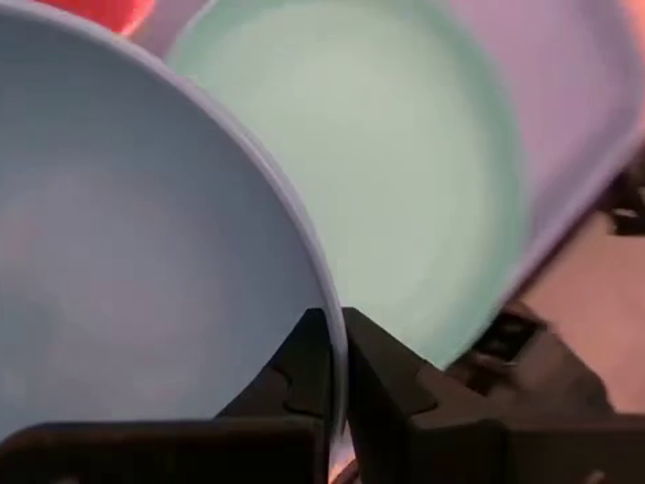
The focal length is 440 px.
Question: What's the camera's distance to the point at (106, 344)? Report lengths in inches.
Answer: 5.0 in

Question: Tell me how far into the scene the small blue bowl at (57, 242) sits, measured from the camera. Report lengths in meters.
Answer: 0.119 m

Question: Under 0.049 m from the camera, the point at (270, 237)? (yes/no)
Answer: No

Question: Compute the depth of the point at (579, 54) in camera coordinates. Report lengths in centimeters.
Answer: 37.6 cm

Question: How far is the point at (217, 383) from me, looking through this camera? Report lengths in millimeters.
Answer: 124 mm

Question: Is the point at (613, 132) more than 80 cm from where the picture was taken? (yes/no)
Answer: No

